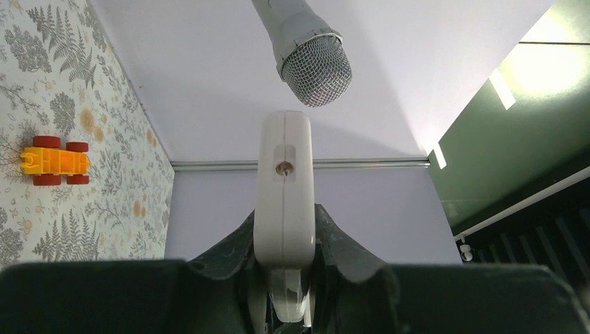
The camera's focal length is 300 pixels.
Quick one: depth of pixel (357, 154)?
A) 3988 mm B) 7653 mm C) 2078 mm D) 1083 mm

D

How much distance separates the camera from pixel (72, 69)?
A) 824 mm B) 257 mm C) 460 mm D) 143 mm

C

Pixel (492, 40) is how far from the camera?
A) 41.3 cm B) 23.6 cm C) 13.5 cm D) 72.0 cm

D

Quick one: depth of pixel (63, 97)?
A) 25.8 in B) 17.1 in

B

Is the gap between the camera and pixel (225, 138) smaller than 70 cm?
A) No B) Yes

A

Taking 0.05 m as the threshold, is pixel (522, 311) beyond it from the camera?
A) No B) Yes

A

